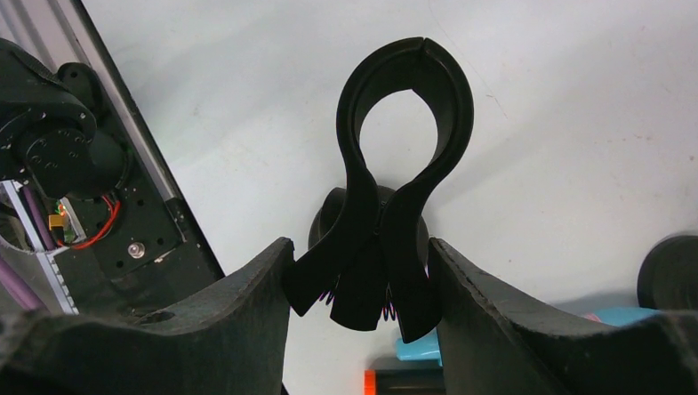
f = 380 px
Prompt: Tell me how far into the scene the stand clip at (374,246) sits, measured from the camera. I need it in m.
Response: I'd estimate 0.126 metres.

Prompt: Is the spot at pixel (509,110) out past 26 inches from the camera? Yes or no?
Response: no

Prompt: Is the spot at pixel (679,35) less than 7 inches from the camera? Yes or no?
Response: no

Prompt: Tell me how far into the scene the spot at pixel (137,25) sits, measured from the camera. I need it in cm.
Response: Roughly 38.5 centimetres from the viewpoint.

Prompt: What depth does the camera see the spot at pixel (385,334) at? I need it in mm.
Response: I'd estimate 343 millimetres.

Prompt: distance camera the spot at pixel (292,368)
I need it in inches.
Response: That's 13.3 inches.

